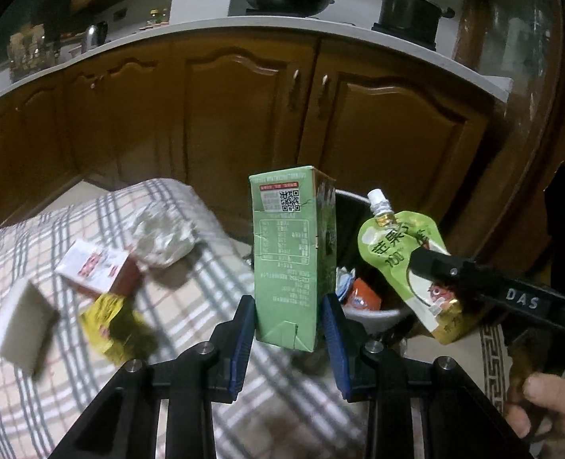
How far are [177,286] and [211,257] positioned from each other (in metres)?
0.04

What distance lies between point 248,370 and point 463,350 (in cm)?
107.0

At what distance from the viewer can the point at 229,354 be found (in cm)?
7.7

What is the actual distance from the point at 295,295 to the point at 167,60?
0.77 meters

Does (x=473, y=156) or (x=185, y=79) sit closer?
(x=473, y=156)

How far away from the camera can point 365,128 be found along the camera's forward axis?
546 millimetres

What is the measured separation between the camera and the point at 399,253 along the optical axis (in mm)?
182

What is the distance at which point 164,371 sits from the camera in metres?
0.07

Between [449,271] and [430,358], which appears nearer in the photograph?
[449,271]

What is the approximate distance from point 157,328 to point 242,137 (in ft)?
1.89

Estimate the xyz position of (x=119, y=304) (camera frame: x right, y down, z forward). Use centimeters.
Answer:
(-11.8, 5.3, 14.7)

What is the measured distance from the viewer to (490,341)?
0.78 metres

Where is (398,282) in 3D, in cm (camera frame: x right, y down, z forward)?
(8.8, 4.0, 17.5)

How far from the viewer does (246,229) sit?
32.78 inches

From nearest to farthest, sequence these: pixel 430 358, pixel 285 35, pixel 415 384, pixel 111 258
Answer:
pixel 415 384 → pixel 111 258 → pixel 285 35 → pixel 430 358

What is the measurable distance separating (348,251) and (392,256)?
0.437ft

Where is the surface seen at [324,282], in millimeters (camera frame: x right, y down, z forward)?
(20, 25, 117)

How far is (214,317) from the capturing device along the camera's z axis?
18.1 cm

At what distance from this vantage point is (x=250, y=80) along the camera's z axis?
0.54 meters

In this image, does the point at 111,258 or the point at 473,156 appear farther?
the point at 473,156

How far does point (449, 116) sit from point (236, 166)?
593mm

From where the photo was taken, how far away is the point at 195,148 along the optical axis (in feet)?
2.33

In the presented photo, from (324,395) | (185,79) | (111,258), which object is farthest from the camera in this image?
(185,79)
